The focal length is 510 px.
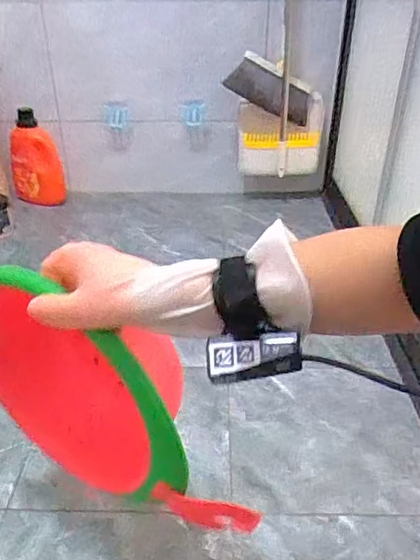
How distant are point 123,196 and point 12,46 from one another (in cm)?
47.3

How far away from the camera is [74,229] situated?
140.6 cm

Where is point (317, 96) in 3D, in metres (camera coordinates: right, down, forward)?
(0.298, -0.507, 1.485)

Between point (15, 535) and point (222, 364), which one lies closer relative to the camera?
point (222, 364)

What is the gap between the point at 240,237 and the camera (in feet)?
4.475

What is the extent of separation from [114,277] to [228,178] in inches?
53.49

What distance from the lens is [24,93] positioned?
139.7 centimetres

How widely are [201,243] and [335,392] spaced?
619 mm

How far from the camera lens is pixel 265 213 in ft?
4.942

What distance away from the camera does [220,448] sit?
29.57 inches

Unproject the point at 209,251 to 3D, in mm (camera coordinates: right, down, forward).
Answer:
(-2, -72, 1333)

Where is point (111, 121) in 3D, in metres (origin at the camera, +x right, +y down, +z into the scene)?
(-0.281, -0.449, 1.499)

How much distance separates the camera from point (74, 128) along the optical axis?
1507 millimetres

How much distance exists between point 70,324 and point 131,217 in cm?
107.7

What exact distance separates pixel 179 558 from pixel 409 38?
106.7cm

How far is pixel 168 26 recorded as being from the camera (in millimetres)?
1300

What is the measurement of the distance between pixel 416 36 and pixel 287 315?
0.956 metres

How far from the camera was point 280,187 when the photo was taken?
5.301ft

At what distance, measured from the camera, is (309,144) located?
1.497 metres

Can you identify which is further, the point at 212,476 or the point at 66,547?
the point at 212,476

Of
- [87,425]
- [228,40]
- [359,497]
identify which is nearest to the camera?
[87,425]

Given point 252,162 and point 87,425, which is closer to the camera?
point 87,425

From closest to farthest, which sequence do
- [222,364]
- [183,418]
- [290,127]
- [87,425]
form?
[222,364]
[87,425]
[183,418]
[290,127]
